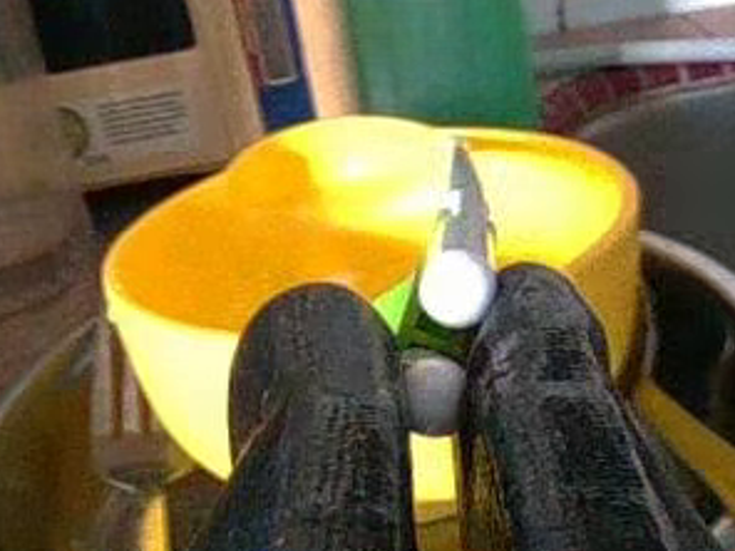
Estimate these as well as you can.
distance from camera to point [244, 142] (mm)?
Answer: Maybe 328mm.
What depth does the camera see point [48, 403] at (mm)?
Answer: I'd say 209mm.
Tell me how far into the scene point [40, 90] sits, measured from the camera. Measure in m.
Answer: Depth: 0.307m.
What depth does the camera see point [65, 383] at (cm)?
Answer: The depth is 21.3cm.
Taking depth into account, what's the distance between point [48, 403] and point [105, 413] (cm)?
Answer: I get 2.3cm.
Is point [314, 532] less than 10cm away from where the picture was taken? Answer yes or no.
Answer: yes
